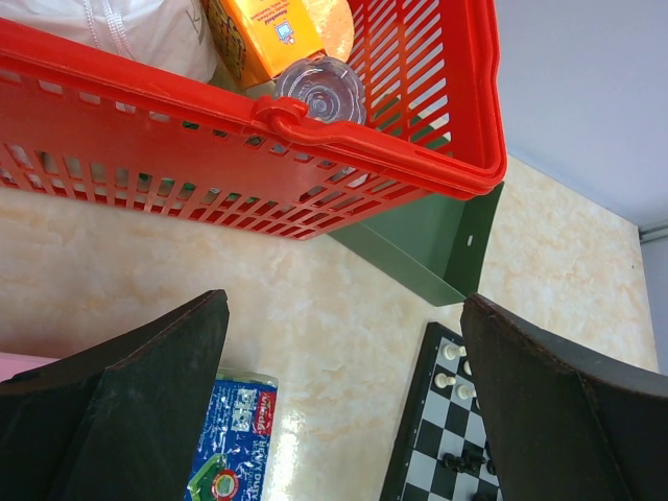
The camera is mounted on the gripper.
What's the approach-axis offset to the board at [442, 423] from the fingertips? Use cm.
6.3 cm

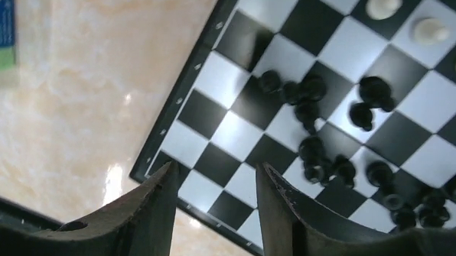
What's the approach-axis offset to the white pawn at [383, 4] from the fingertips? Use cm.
8.6 cm

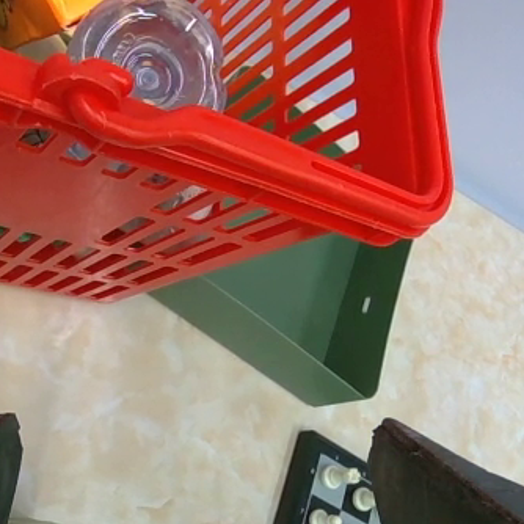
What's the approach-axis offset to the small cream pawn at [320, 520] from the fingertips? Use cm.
11.8 cm

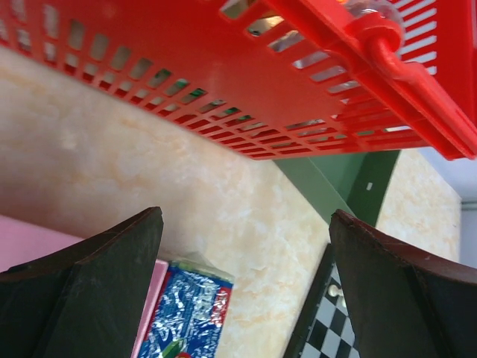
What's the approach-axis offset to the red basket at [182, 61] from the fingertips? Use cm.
10.2 cm

